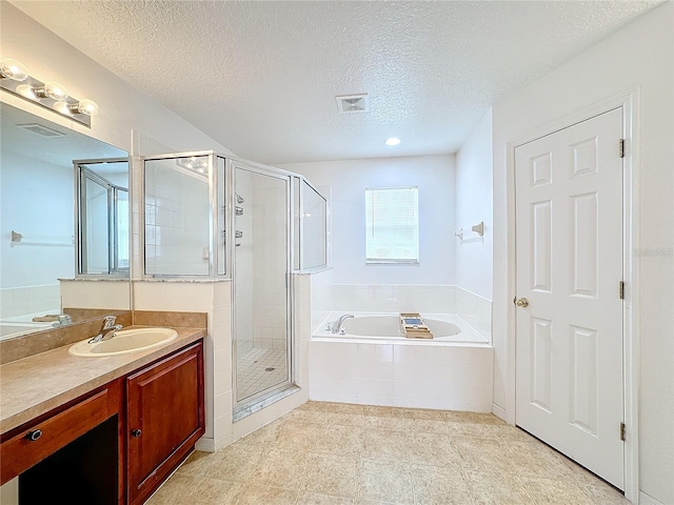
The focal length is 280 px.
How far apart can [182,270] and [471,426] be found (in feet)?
7.92

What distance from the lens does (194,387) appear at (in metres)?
1.72

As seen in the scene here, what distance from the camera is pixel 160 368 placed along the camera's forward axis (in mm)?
1479

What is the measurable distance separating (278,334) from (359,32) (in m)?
2.26

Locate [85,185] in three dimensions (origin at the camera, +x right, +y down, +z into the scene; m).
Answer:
(-1.47, -0.39, 1.63)

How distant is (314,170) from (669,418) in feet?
11.4

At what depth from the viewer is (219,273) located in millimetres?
1984

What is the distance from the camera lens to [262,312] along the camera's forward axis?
2.49 m

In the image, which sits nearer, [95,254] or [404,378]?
[95,254]

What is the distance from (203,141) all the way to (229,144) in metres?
0.35

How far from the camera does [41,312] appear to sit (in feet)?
4.66

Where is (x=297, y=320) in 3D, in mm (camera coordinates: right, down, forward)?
(-346, 595, 2438)

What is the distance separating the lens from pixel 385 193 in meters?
3.48

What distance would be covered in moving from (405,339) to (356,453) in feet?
3.20

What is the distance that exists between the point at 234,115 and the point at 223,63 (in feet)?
2.15

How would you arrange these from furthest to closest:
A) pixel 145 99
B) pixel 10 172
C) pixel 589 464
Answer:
pixel 145 99 > pixel 589 464 > pixel 10 172

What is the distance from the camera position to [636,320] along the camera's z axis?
1.42 meters

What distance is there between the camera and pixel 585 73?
162 cm

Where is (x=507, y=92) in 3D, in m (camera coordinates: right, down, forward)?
(1.24, -1.17, 2.03)

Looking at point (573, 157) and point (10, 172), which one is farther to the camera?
point (573, 157)

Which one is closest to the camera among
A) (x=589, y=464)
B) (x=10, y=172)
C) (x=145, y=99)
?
(x=10, y=172)

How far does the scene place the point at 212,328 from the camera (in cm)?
183

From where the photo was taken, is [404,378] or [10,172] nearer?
[10,172]
